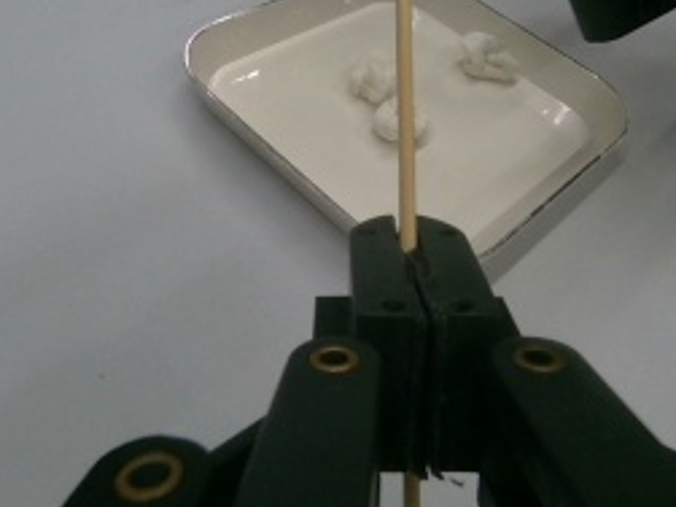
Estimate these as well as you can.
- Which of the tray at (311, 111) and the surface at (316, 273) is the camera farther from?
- The tray at (311, 111), by depth.
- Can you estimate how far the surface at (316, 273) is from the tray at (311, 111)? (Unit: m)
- About 0.080 meters, straight-line.
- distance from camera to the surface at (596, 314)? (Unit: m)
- Depth: 0.206 meters.
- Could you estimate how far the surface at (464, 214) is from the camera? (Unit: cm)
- About 22.2 centimeters.
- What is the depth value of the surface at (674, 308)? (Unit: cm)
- Approximately 21.2 centimeters.
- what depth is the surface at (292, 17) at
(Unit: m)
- Roughly 0.267 meters from the viewpoint.
